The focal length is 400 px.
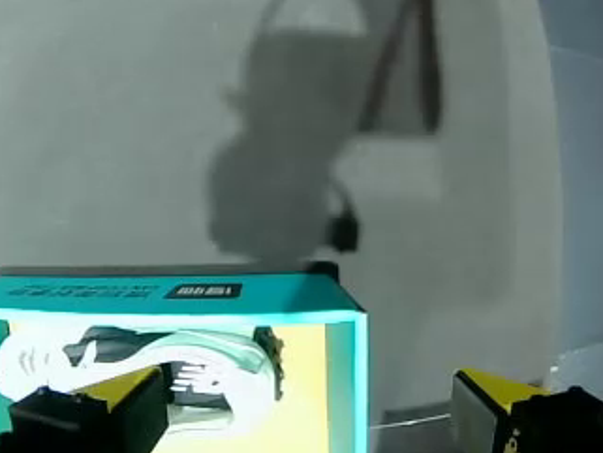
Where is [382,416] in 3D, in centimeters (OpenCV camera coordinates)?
(8.5, 20.6, 39.1)

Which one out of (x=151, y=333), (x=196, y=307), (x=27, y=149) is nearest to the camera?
(x=196, y=307)

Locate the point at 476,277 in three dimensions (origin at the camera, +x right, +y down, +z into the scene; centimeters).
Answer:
(18.4, 5.4, 39.0)

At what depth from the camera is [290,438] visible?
0.378m

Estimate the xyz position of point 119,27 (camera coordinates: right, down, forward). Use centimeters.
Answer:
(-19.5, -20.9, 35.1)

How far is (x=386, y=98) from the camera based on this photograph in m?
0.374

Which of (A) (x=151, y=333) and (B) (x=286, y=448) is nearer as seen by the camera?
(A) (x=151, y=333)

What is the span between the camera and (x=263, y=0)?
36.0 cm

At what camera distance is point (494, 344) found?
39.7 centimetres

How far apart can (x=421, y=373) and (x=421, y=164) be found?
0.219 m

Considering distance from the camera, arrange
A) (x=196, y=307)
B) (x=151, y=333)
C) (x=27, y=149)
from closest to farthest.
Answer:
1. (x=196, y=307)
2. (x=151, y=333)
3. (x=27, y=149)

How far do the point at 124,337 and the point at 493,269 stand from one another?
36.9 centimetres

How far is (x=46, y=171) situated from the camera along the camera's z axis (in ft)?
1.159

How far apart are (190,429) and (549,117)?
1.609 ft

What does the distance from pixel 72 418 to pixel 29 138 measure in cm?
40.2

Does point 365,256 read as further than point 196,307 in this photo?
Yes

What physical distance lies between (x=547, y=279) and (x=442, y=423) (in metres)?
0.209

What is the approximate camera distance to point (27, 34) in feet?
1.121

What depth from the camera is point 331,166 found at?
37.4cm

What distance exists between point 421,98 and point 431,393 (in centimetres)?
31.6

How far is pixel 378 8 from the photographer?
1.208ft

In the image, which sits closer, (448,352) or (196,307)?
(196,307)

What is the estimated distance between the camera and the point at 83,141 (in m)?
0.355
